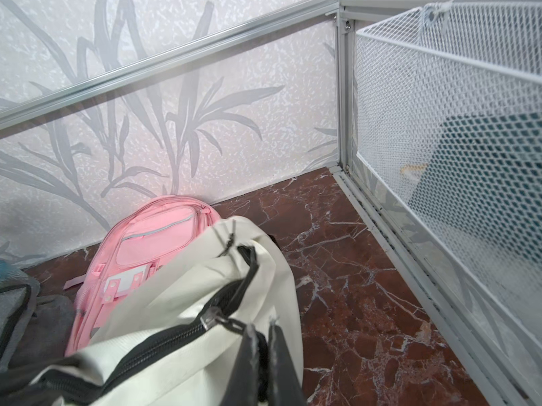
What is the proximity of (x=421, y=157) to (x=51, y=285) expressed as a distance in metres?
0.946

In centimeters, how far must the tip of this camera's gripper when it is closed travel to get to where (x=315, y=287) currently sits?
40.2

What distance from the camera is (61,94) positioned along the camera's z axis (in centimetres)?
47.4

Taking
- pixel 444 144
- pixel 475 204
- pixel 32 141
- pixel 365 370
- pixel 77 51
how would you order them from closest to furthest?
pixel 475 204 < pixel 444 144 < pixel 365 370 < pixel 77 51 < pixel 32 141

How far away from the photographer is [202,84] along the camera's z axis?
0.557 meters

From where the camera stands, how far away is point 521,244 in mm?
197

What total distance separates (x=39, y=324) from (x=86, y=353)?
464mm

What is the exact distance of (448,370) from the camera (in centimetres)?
34.3

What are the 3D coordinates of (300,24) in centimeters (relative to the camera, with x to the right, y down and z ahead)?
(6.6, -37.9, 52.7)

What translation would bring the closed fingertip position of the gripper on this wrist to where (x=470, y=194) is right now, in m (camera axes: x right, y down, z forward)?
(0.200, -0.059, 0.140)

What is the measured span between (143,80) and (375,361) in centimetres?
70.4

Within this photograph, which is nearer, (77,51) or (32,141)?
(77,51)

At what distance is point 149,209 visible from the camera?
2.208 feet

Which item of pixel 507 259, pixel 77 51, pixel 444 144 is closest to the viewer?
pixel 507 259

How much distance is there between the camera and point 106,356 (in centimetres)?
14.5

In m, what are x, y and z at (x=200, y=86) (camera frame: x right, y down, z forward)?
(-0.176, -0.269, 0.559)

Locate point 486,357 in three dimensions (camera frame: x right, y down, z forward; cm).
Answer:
(33.0, 22.2, 36.3)

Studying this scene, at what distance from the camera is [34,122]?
52.3 centimetres

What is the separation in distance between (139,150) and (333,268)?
22.68 inches

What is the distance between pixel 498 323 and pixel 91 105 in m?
0.896

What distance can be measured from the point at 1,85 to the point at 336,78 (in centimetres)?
77.3

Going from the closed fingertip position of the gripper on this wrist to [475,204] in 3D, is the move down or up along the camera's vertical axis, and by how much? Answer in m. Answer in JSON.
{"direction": "up", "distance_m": 0.049}

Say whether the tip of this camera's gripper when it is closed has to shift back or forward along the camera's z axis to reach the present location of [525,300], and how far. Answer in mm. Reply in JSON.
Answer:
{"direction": "forward", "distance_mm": 107}

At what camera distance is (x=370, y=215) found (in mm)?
578

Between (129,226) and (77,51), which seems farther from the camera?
(129,226)

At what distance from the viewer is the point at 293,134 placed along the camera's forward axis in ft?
2.260

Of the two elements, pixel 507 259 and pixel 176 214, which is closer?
pixel 507 259
